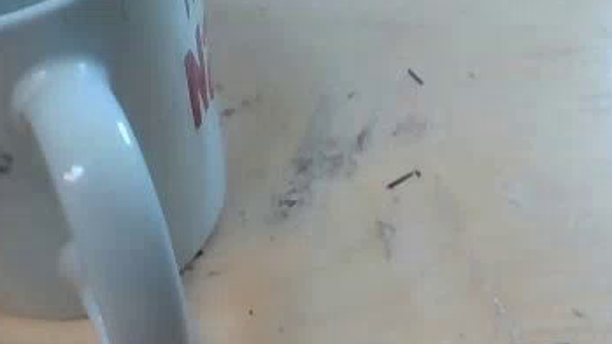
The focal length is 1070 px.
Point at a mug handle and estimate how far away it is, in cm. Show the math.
Position in the image: (120, 262)
Opposite edges: (71, 237), (160, 210)
Apparent size = sqrt((160 - 71)^2 + (237 - 210)^2) = 93 px
Physical size: about 1.7 cm
Distance = focal length * physical size / apparent size = 1070 * 1.7 / 93 = 19.6 cm
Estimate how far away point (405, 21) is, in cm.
31.8
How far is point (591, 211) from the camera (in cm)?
26.8
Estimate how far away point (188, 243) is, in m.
0.267
